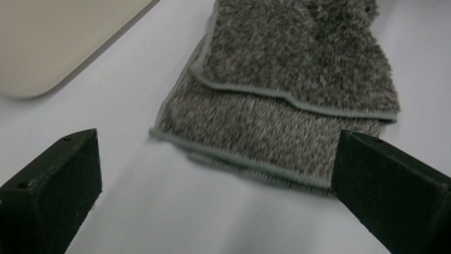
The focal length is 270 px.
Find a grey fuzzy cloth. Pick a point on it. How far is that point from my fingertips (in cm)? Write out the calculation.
Where the fingertips would meet: at (215, 141), depth ≈ 11.4 cm
Grey fuzzy cloth: at (241, 113), depth ≈ 18.7 cm
Forward = object depth - fingertip depth = 18.7 - 11.4 = 7.3 cm
Right of the fingertips ≈ 2.4 cm
Down from the fingertips ≈ -1.4 cm
Straight-line distance = √(forward² + right² + down²) = √(7.3² + 2.4² + (-1.4)²) = 7.8 cm
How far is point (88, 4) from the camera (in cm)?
24.6
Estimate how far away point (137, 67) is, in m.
0.25
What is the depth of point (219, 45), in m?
0.23
